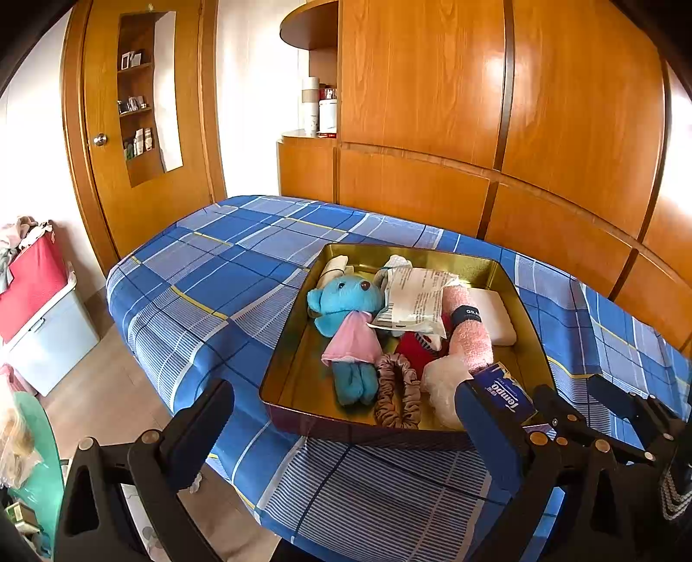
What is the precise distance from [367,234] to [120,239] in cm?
145.0

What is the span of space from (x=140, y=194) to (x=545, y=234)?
1777mm

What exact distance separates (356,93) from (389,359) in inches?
22.37

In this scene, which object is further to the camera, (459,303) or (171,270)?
(171,270)

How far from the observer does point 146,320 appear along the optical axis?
12.59 inches

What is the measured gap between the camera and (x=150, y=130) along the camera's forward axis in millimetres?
1439

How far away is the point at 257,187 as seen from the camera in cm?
148.7

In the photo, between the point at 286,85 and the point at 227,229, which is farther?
the point at 286,85

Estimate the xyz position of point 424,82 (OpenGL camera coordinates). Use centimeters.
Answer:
(16.1, 44.1, -38.1)

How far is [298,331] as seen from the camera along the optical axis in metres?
0.29

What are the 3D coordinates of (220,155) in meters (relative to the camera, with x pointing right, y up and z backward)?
(-0.836, 0.993, -1.463)

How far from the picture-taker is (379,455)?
0.651 feet

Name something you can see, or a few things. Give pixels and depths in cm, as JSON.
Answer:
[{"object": "pink dress", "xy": [346, 320], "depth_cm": 26.5}, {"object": "white printed packet", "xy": [415, 298], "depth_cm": 26.4}, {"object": "brown scrunchie", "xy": [398, 389], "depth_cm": 24.1}]

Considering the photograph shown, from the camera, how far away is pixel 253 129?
48.49 inches

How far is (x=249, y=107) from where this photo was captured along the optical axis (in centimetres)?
114.4

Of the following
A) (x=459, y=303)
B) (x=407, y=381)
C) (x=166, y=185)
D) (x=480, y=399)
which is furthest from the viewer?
(x=166, y=185)

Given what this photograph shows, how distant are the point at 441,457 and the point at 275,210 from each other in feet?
2.03

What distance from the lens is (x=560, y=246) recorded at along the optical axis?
414mm
